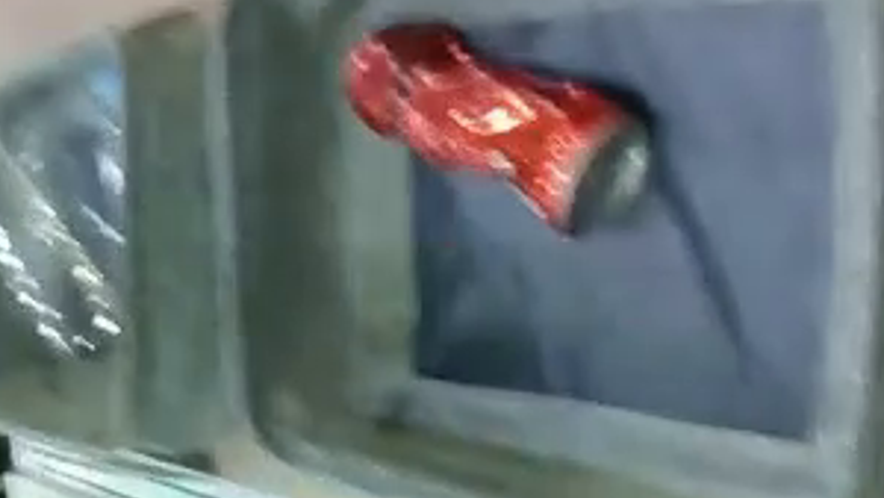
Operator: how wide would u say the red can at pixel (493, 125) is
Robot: 44 millimeters.
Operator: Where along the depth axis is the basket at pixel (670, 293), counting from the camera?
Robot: 400 millimeters.
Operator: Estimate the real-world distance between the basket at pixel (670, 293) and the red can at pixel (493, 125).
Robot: 94 millimeters.
